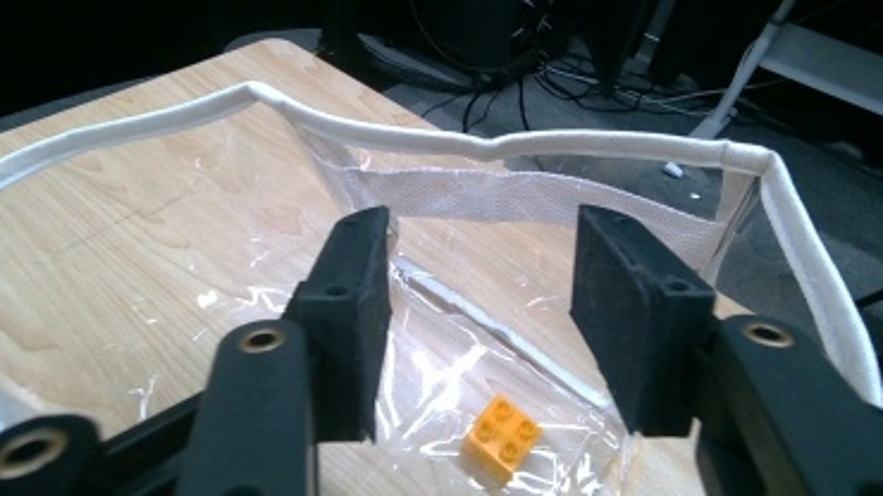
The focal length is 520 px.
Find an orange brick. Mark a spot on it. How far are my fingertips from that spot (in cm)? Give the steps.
Where the fingertips would meet: pixel (481, 240), depth: about 11.2 cm
Orange brick: pixel (502, 430), depth: about 28.3 cm
Forward = object depth - fingertip depth = 28.3 - 11.2 = 17.1 cm
Right of the fingertips: about 2.5 cm
Down from the fingertips: about 11.4 cm
Distance = sqrt(forward^2 + right^2 + down^2) = sqrt(17.1^2 + 2.5^2 + 11.4^2) = 20.7 cm
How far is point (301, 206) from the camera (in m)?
0.41
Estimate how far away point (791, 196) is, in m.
0.16
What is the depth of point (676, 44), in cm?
185.3
